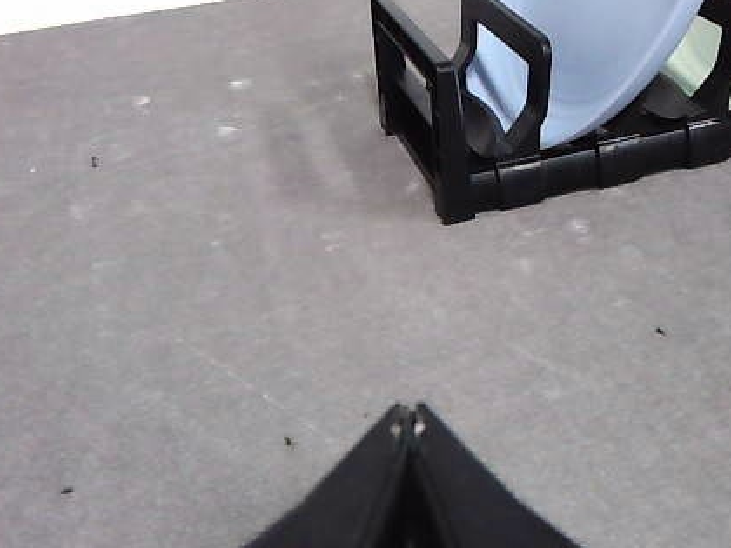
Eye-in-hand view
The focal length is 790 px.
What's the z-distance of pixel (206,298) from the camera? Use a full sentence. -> The range from the camera to pixel (206,298) is 34.6 cm.
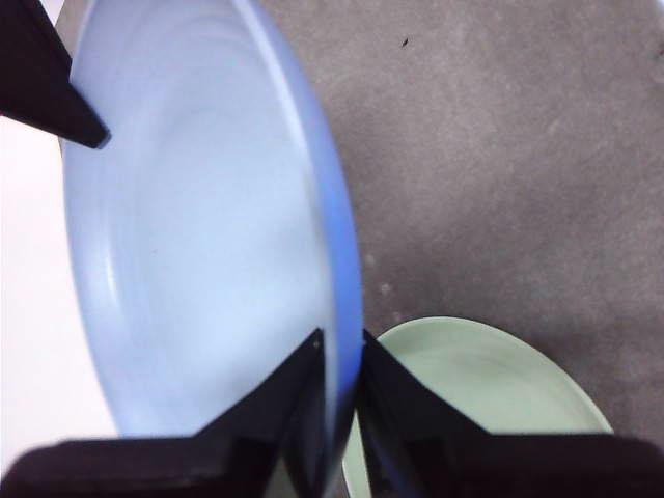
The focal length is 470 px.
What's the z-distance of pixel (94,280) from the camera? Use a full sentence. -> The range from the camera to pixel (94,280) is 23.7 cm.
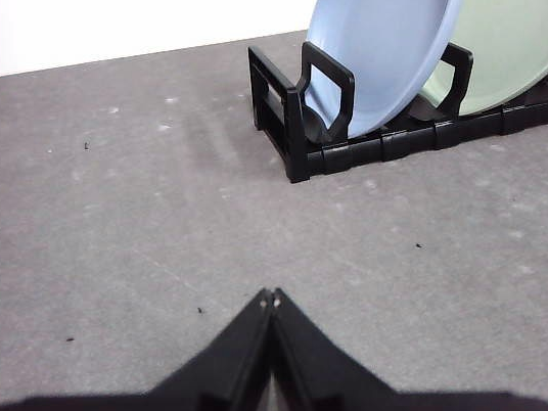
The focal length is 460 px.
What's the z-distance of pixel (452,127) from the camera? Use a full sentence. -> The range from the camera to pixel (452,127) is 39.8 cm.
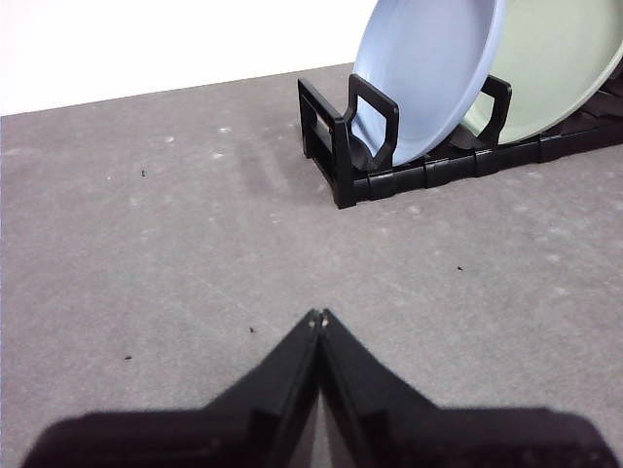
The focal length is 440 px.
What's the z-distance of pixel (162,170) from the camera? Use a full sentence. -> The range from the camera to pixel (162,170) is 45.8 cm.
